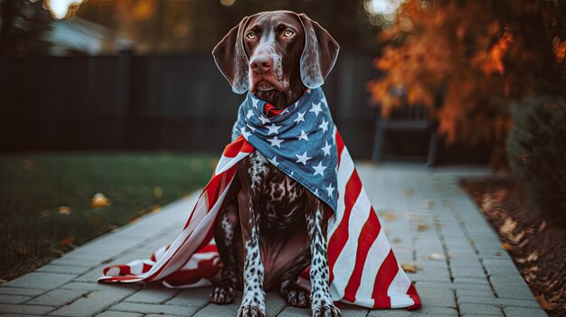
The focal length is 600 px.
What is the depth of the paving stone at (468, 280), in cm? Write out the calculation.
Edge pixels: (453, 280), (488, 281)
Physical span ≈ 20.7 cm
Span in the image = √((488 − 453)² + (281 − 280)²) = 35 px
Distance from the camera = focal length × physical span / span in the image = 600 × 20.7 / 35 = 354.9 cm
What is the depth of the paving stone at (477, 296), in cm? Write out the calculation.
Edge pixels: (456, 295), (495, 297)
Physical span ≈ 21.0 cm
Span in the image = √((495 − 456)² + (297 − 295)²) = 39 px
Distance from the camera = focal length × physical span / span in the image = 600 × 21.0 / 39 = 323.1 cm
